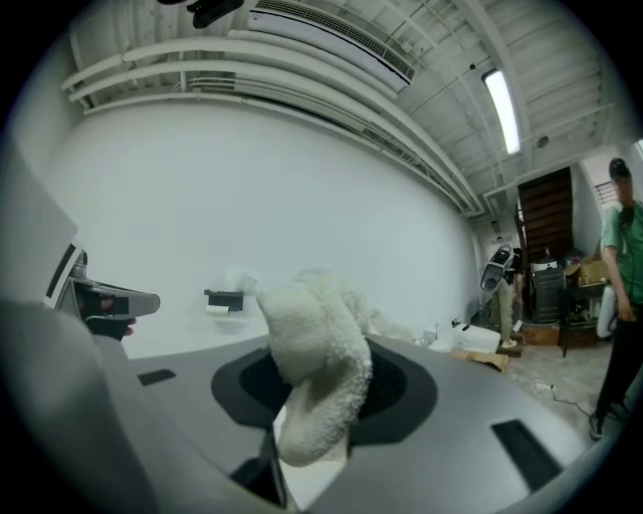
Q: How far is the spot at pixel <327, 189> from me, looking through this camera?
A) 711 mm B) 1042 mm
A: B
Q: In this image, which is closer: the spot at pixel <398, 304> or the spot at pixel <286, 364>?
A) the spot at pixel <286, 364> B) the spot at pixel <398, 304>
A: A
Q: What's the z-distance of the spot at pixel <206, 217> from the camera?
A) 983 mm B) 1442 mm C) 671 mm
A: C
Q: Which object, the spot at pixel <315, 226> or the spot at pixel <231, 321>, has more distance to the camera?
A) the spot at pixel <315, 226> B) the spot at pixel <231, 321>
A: A
